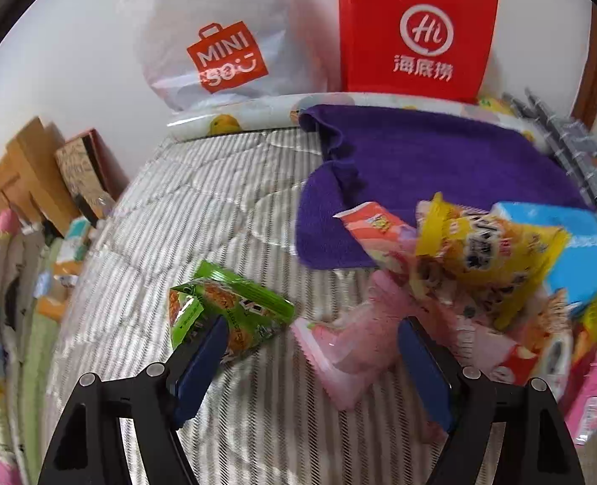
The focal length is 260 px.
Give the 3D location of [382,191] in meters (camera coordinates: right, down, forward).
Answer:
(0.075, -0.046, 0.222)

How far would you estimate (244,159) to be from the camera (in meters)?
0.278

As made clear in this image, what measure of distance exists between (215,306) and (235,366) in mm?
44

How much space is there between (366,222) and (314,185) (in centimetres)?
5.6

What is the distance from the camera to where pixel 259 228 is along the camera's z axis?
8.16 inches

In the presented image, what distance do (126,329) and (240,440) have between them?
4.41 inches

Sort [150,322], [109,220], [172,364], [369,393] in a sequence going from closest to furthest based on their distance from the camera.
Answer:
[172,364] < [369,393] < [150,322] < [109,220]

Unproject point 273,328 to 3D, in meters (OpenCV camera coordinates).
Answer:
(-0.014, 0.048, 0.141)

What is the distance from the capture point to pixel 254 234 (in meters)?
0.205

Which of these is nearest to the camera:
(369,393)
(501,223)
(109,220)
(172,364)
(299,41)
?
(172,364)

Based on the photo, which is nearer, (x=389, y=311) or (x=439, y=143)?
(x=389, y=311)

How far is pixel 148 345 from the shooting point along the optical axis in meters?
0.143

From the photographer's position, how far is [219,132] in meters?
0.312

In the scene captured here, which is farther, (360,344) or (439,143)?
(439,143)

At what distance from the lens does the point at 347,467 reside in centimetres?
9.1

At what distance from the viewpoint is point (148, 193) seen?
0.838 ft

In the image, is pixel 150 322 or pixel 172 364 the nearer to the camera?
pixel 172 364

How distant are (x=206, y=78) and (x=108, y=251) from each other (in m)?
0.245

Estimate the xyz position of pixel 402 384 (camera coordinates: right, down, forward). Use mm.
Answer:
(56, 78, 119)

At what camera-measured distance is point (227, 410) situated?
11.6 cm

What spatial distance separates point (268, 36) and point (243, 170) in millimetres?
178

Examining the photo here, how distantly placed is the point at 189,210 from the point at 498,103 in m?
0.551

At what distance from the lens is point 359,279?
168 mm
